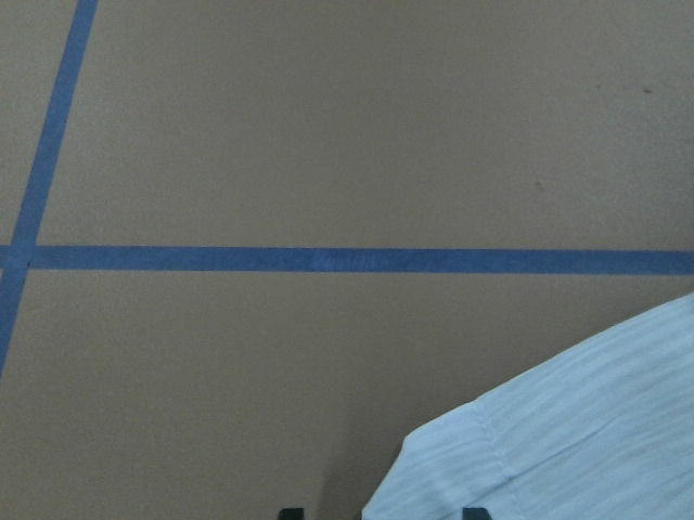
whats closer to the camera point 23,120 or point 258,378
point 258,378
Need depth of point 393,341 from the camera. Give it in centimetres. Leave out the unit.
18.3
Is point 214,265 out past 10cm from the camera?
Yes
